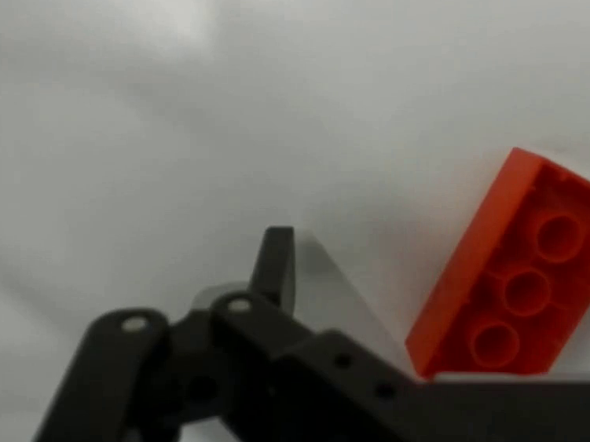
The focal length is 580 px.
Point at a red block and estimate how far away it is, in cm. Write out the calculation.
Pixel: (525, 266)
Edges: (455, 250), (580, 319)
Apparent size = sqrt((580 - 455)^2 + (319 - 250)^2) = 143 px
Actual size ≈ 3.7 cm
Distance = focal length * actual size / apparent size = 580 * 3.7 / 143 = 15.0 cm
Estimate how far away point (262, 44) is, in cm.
15.0
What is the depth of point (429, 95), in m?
0.16
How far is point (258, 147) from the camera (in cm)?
15.7
